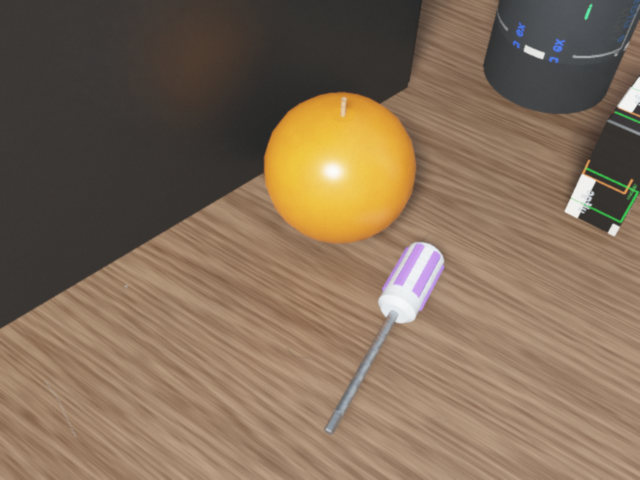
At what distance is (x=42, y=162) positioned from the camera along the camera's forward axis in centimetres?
29.6

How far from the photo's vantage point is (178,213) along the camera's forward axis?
381mm

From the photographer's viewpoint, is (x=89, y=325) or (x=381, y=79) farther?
(x=381, y=79)

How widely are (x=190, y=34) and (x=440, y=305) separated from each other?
184 millimetres

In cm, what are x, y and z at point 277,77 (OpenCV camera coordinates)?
(-2.3, -8.9, 36.8)

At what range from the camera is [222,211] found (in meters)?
0.393

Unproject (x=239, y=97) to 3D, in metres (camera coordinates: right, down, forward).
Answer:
(-0.043, -0.075, 0.357)

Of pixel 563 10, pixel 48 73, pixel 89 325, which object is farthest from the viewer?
pixel 563 10

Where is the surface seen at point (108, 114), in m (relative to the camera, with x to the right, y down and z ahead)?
(-0.096, -0.057, 0.305)

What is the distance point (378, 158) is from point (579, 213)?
139 millimetres

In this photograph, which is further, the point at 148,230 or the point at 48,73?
the point at 148,230

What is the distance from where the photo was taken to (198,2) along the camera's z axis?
0.301 m

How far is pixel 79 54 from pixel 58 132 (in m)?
0.037

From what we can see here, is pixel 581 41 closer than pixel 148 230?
No

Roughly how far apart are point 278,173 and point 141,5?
0.334 feet

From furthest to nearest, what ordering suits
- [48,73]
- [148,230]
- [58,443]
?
[148,230] → [58,443] → [48,73]

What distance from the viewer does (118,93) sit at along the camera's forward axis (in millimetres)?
301

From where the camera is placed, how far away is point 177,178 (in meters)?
0.363

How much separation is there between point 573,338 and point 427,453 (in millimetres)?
101

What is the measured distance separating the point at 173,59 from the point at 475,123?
21.7 cm

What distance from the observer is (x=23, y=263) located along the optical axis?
324 mm

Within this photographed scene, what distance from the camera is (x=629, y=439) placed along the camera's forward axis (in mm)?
311

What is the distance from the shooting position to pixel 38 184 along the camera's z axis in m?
0.302
